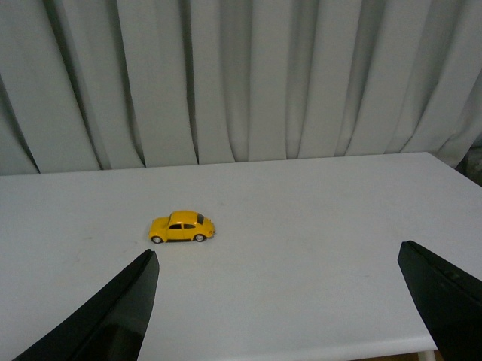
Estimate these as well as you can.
Query: Ignore everything else; how wide is the small rounded beetle toy car at (184, 225)?
[A] 1.9 inches
[B] 3.0 inches
[C] 1.2 inches
[D] 4.8 inches
Result: A
Query: Let me know the length of the small rounded beetle toy car at (184, 225).
[A] 2.4 inches
[B] 3.9 inches
Result: B
